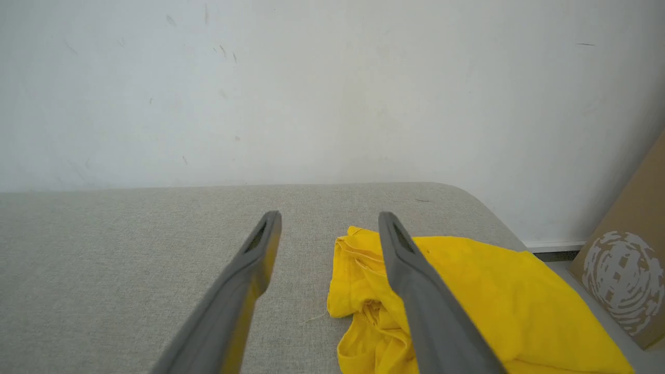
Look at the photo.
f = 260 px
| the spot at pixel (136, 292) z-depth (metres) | 0.24 |
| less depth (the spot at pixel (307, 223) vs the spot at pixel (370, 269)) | spot at pixel (370, 269) |
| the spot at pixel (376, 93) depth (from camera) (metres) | 0.50 |
